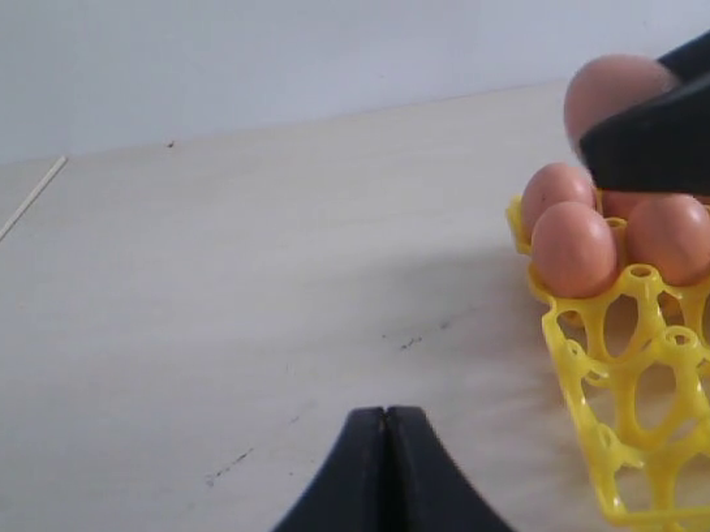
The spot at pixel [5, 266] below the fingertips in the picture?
no

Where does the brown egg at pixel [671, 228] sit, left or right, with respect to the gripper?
right

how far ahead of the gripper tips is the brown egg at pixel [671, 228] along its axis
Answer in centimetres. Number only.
20.3

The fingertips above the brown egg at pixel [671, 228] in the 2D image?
no

